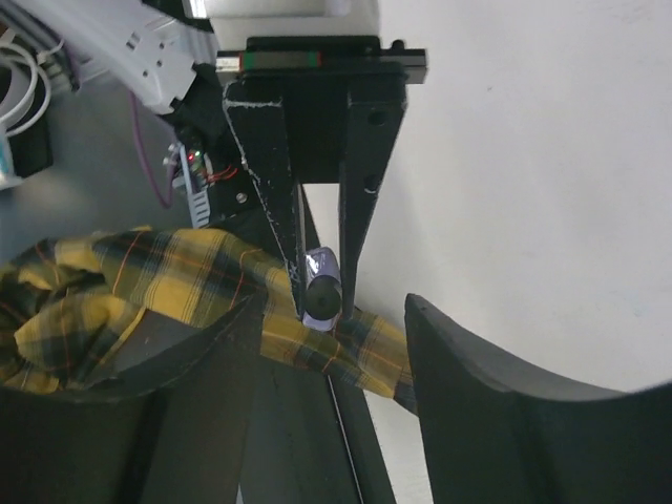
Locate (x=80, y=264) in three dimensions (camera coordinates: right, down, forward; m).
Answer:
(-0.304, 0.008, 0.480)

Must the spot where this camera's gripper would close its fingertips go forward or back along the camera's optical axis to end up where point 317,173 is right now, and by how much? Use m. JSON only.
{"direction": "forward", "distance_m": 0.073}

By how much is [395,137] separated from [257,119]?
54 millimetres

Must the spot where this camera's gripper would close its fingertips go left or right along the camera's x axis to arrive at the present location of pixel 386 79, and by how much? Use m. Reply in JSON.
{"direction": "right", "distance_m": 0.019}

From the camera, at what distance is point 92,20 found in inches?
14.72

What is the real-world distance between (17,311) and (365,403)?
0.47 meters

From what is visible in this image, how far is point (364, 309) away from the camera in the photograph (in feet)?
1.60

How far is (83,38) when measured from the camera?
379mm

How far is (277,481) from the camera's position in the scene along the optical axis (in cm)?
45.5

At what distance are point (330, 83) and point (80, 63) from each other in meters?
0.77

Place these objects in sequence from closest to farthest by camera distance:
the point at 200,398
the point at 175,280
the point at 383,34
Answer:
the point at 200,398
the point at 175,280
the point at 383,34

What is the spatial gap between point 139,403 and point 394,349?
1.245 feet

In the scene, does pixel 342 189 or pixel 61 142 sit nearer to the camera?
pixel 342 189

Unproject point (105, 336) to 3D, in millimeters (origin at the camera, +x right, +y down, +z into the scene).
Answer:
(-307, 104, 538)

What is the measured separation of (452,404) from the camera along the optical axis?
0.291ft

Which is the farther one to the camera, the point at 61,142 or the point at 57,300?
the point at 61,142

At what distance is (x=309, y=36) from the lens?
5.80 inches

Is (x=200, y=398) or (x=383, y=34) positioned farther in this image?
(x=383, y=34)

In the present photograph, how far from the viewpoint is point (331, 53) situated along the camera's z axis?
0.15 meters

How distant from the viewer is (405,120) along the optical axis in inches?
21.41

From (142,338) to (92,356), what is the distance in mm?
65

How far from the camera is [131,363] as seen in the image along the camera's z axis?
20.98 inches

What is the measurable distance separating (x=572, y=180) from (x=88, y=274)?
601 millimetres

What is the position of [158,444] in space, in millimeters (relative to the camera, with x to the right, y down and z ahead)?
(-28, 30, 64)

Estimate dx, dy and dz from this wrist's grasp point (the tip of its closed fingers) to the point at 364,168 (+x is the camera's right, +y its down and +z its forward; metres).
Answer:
(0.013, -0.055, 0.024)

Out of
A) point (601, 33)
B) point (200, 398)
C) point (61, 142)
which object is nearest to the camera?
point (200, 398)

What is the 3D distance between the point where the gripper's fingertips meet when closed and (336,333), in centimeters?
29.6
